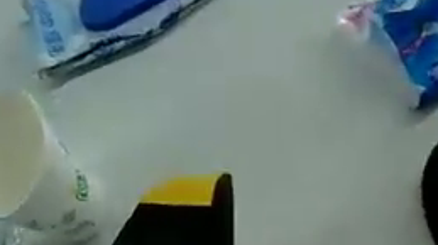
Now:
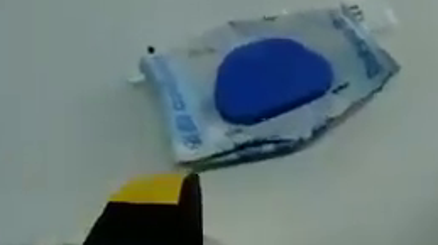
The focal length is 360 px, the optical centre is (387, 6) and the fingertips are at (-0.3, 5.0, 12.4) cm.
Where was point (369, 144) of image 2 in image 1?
[223, 25]
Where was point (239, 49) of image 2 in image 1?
out of view
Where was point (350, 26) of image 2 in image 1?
out of view
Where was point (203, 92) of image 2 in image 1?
[72, 10]
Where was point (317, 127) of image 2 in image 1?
[166, 17]
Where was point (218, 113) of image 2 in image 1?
[82, 24]
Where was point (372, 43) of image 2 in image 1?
out of view
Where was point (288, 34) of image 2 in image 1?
out of view
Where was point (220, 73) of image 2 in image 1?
out of view
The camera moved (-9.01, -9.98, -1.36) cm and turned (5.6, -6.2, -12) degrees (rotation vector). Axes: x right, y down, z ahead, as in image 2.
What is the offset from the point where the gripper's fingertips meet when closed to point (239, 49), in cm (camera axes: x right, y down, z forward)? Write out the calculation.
Same point in image 1: out of view, so can't triangulate
Estimated depth ≈ 30.4 cm
Right of the camera ≈ -13.4 cm
Down from the camera ≈ 3.9 cm
Offset = (right, down, depth) - fingertips = (-13.4, 3.9, 30.4) - (-0.3, 5.0, 12.4) = (-13.1, -1.1, 18.0) cm
Between the fingers? no
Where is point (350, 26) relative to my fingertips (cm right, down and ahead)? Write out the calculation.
Same point in image 1: out of view, so can't triangulate
Estimated depth ≈ 36.5 cm
Right of the camera = (x - centre x) × depth / focal length = (350 - 387) × 36.5 / 360 = -3.8 cm
Down from the camera = (y - centre y) × depth / focal length = (26 - 6) × 36.5 / 360 = 2.0 cm
Offset = (right, down, depth) - fingertips = (-3.8, 2.0, 36.5) - (-0.3, 5.0, 12.4) = (-3.5, -3.0, 24.1) cm
Between the fingers? no
